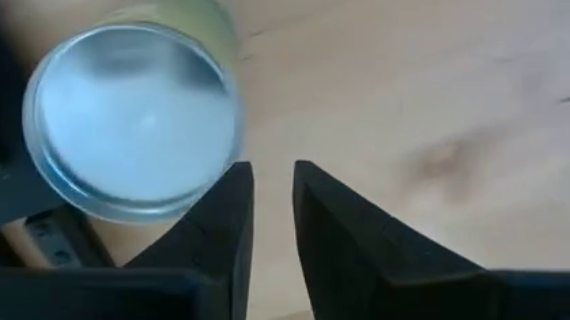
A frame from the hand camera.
Operator: left/right distance from the fingertips to the can
a. right: 1.5 in
b. left: 1.5 in
Robot: b.
Operator: Along the approach axis only, how far from the fingertips to the can?
Robot: 1.0 in.
